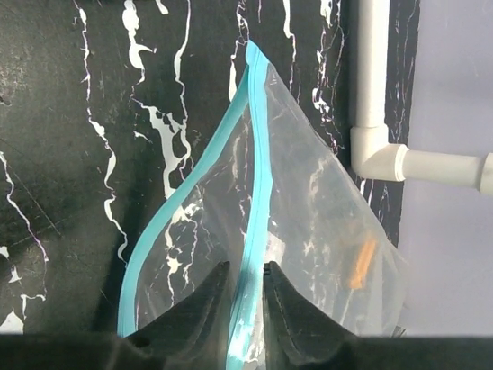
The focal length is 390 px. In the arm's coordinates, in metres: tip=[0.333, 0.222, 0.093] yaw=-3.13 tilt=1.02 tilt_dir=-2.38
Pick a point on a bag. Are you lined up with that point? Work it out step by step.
Bag: at (256, 227)
Spot straight below the gripper: (245, 270)
Gap right in the image ≈ 0.004 m
Gap up in the image ≈ 0.016 m
Image right, in the arm's axes = (cos(yaw), sin(yaw)) = (cos(-3.13), sin(-3.13)) = (-1.000, -0.012)
Image up, in the arm's axes = (-sin(yaw), cos(yaw)) = (0.012, -1.000)
Move = gap right × image right + gap up × image up = 0.004 × (-1.000, -0.012) + 0.016 × (0.012, -1.000) = (-0.004, -0.016) m
Target = tip + move = (0.333, 0.222) + (-0.004, -0.016) = (0.329, 0.206) m
Length of the move = √((-0.004)² + (-0.016)²) = 0.016 m
Lined up (within 0.02 m)? 0.016 < 0.02, so yes
